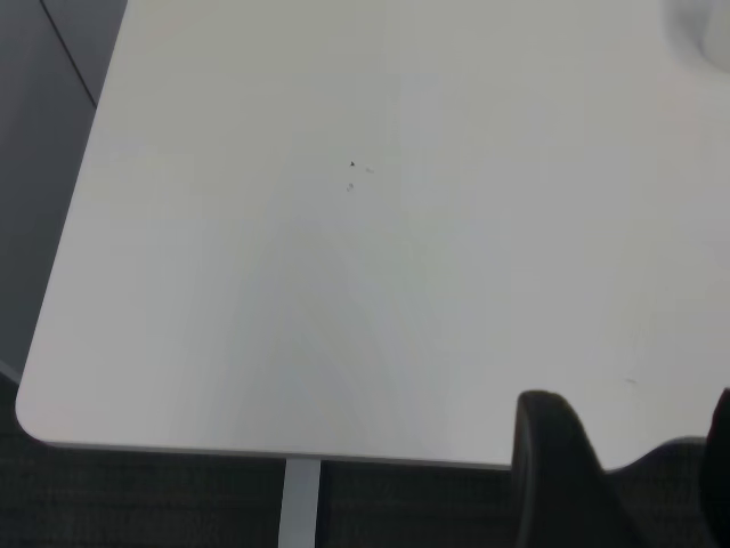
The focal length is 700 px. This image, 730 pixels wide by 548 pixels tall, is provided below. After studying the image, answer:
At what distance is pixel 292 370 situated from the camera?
1.619ft

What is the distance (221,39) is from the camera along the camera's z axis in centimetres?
63.1

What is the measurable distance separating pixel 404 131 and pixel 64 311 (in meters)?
0.300

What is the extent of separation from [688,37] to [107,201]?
20.41 inches

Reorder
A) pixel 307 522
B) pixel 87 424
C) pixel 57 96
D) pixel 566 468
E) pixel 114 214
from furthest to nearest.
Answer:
1. pixel 307 522
2. pixel 57 96
3. pixel 114 214
4. pixel 87 424
5. pixel 566 468

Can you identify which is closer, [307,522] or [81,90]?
[81,90]

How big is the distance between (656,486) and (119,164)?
1.055 metres

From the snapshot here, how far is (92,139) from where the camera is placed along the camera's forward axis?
0.583 metres

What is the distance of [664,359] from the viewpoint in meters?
0.495

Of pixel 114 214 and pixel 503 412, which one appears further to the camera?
pixel 114 214

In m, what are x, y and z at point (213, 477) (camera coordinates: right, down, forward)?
(-0.286, 0.352, 1.265)

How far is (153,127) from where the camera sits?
588mm

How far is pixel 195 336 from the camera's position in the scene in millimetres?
506

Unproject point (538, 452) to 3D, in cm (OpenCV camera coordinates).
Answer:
(2.4, 2.5, 10.1)

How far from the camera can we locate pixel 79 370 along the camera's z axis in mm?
495

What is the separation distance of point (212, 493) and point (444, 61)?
92.4cm

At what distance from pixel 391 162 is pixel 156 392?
0.254 m

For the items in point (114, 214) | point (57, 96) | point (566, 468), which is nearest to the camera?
point (566, 468)

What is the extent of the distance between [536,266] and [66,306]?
0.349 metres

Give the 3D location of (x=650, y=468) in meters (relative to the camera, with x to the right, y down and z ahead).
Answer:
(0.487, 0.327, 1.237)

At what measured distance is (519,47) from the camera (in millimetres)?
624

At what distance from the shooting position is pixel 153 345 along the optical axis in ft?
1.651

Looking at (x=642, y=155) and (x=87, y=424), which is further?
(x=642, y=155)
